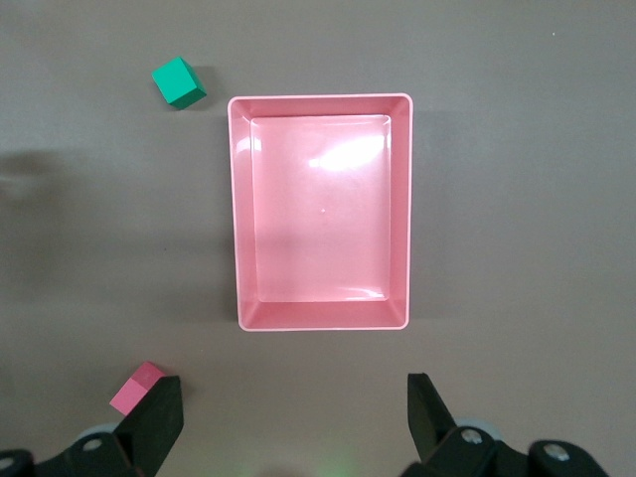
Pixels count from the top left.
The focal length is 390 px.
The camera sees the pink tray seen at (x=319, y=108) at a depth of 550 millimeters.
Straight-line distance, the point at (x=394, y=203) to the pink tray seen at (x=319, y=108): 180 millimeters.
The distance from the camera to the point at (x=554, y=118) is 588 millimeters.
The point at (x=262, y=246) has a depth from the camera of 627 millimeters.
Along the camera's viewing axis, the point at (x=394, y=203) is 596 millimeters out.
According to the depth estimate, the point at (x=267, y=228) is 622 millimeters from the camera.
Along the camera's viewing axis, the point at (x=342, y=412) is 673 millimeters out.
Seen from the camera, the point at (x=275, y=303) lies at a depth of 638 millimeters.
